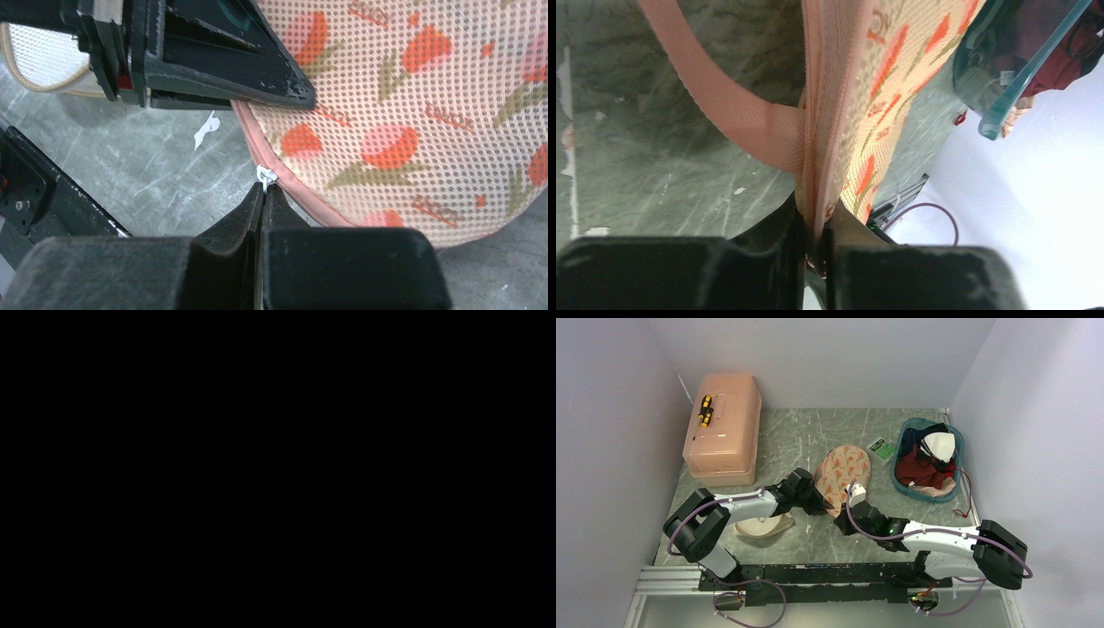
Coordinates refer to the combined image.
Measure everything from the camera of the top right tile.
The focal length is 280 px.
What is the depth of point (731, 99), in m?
0.10
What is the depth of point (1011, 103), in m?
0.28
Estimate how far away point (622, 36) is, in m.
0.09
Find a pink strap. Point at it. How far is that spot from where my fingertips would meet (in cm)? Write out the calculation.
Where the fingertips would meet: at (817, 189), depth ≈ 14.9 cm
Pink strap: at (730, 106), depth ≈ 10.1 cm
Ahead = object depth - fingertip depth = 10.1 - 14.9 = -4.8 cm
Right of the fingertips ≈ -3.0 cm
Down from the fingertips ≈ -3.5 cm
Straight-line distance = √(ahead² + right² + down²) = √((-4.8)² + (-3.0)² + (-3.5)²) = 6.7 cm
